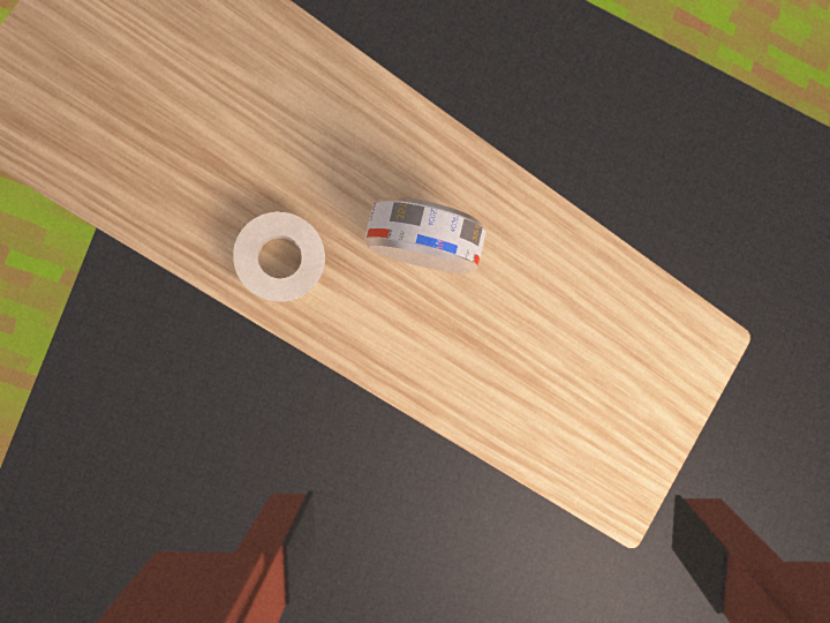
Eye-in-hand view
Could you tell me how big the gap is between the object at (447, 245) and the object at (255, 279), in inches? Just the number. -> 1.3
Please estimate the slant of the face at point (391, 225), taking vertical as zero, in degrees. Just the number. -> 45
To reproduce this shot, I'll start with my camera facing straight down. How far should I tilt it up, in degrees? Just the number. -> 12
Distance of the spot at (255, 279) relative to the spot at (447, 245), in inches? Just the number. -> 5.7
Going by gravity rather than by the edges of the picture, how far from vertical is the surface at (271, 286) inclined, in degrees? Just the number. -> 90
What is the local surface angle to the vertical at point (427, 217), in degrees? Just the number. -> 77
